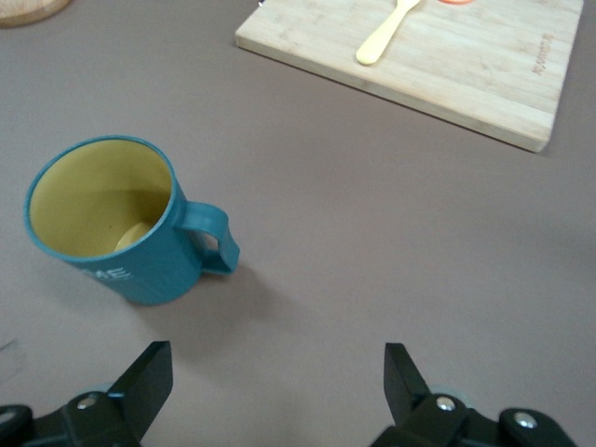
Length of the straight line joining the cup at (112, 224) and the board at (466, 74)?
~353 millimetres.
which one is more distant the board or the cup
The board.
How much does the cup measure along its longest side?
~118 millimetres.
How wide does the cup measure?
~69 millimetres.
